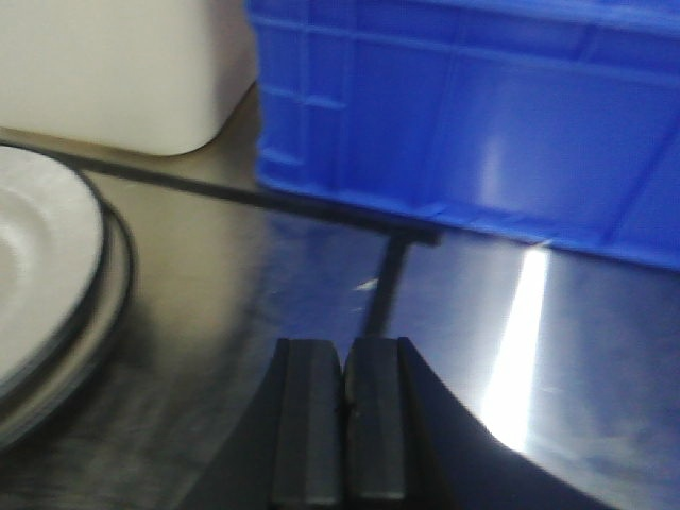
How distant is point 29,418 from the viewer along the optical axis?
0.805 feet

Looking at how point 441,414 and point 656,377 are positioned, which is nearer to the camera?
point 441,414

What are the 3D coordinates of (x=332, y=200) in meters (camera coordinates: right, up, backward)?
(-0.007, 0.030, -0.412)

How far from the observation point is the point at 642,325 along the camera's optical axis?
1.083ft

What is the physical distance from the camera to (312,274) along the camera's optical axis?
0.359 m

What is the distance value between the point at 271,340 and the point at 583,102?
22.9cm

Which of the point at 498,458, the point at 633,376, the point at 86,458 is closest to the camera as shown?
the point at 498,458

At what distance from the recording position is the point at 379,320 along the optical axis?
328 millimetres

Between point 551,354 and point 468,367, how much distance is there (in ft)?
0.172

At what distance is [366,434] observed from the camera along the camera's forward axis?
8.8 cm

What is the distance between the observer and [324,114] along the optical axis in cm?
36.1

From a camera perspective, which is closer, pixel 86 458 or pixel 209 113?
pixel 86 458

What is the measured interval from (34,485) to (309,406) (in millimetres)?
233

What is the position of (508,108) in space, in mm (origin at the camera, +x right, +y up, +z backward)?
(101, 78, -319)

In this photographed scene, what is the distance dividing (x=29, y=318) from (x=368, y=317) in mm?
185

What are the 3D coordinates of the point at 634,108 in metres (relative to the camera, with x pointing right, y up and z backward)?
(0.164, 0.073, -0.297)

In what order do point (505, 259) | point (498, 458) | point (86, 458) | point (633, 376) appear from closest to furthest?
1. point (498, 458)
2. point (86, 458)
3. point (633, 376)
4. point (505, 259)

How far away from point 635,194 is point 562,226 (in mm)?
50

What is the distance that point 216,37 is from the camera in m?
0.417

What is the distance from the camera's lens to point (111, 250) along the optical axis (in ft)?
0.977

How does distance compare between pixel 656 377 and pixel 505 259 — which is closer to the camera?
pixel 656 377

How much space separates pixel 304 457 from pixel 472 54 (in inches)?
10.75

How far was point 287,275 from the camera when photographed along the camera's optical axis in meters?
0.359
